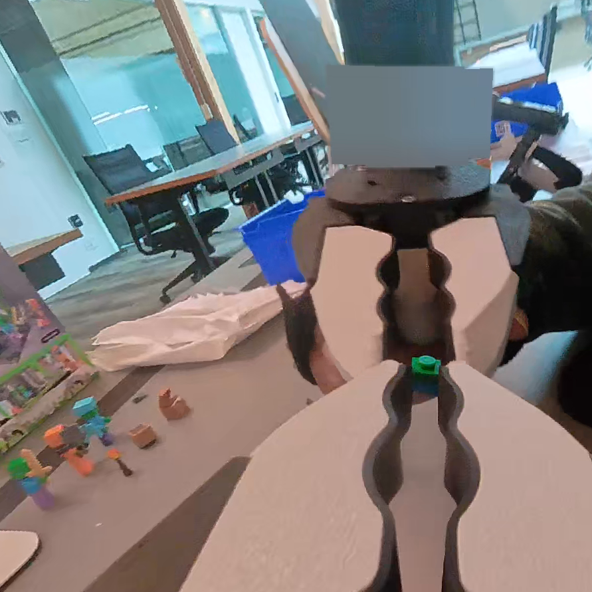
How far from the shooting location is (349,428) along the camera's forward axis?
9.9 centimetres

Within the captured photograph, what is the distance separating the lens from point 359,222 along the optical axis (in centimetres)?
23.7

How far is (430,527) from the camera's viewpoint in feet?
0.867

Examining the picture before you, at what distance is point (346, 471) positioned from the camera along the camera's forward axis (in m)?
0.088

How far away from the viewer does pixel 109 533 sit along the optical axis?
1.262 ft

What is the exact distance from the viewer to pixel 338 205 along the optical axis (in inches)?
9.33

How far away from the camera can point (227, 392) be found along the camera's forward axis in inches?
21.21
